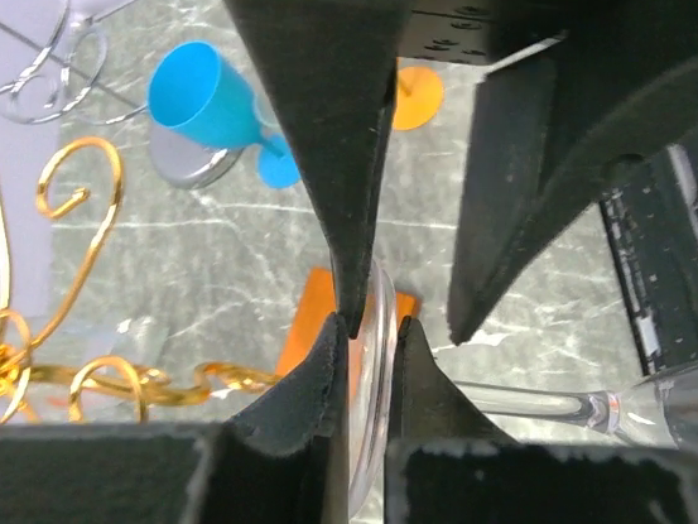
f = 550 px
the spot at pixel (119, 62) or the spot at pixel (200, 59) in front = The spot at pixel (200, 59).
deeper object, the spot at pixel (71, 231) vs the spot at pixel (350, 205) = The spot at pixel (71, 231).
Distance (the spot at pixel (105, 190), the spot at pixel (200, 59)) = 332 millimeters.
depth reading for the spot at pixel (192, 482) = 33 millimeters.
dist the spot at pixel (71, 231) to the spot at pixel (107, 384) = 543 millimeters.
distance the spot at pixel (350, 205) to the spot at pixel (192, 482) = 80 millimeters.
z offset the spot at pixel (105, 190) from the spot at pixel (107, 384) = 457 millimeters.
